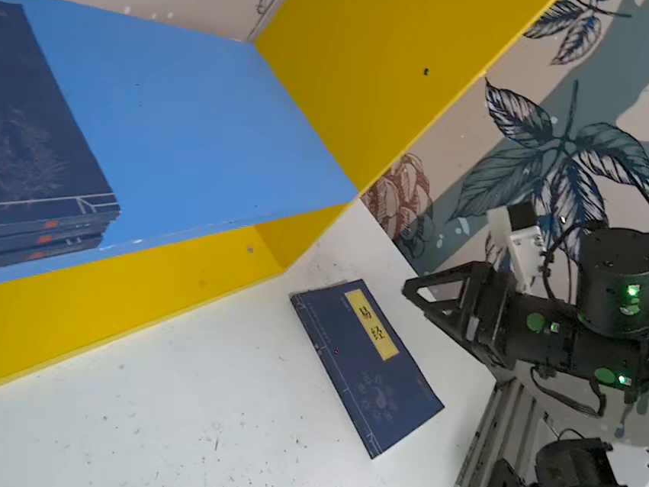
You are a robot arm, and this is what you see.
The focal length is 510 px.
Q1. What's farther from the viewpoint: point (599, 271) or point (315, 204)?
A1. Point (315, 204), I'd say.

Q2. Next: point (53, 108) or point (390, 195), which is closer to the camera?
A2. Point (53, 108) is nearer the lens.

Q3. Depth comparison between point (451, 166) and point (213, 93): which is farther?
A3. Probably point (451, 166).

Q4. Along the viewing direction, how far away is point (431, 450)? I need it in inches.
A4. It's about 23.9 inches away.

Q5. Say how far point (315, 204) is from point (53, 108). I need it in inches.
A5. roughly 9.4 inches

